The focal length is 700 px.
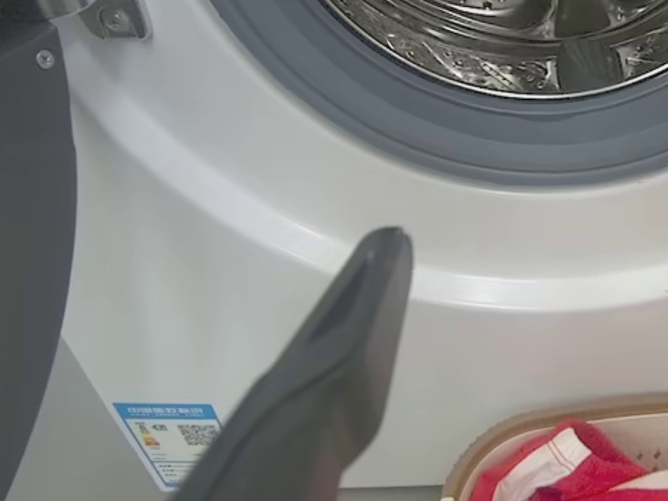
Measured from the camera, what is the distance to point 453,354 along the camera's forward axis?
1.642ft

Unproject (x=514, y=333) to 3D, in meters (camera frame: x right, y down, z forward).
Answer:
(0.121, 0.058, 0.469)

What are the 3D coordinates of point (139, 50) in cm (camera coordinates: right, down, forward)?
(-9.8, -10.4, 39.2)

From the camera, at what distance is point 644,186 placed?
1.239 ft

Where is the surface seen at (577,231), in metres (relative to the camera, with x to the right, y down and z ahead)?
(0.148, -0.010, 0.412)

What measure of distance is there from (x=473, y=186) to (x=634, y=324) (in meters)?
0.142

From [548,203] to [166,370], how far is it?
11.26 inches

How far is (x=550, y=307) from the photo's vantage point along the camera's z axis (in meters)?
0.441

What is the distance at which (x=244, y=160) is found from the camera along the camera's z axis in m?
0.433

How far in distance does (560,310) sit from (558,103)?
144 millimetres

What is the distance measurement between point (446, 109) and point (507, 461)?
238mm

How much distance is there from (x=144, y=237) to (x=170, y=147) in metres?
0.061

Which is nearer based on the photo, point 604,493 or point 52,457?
point 604,493

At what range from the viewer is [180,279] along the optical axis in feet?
1.552

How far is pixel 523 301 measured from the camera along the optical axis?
17.60 inches

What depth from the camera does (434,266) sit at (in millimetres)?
458

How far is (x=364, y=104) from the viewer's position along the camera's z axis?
1.311 ft

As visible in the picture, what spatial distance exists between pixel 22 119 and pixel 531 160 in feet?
0.813

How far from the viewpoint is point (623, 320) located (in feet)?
1.408
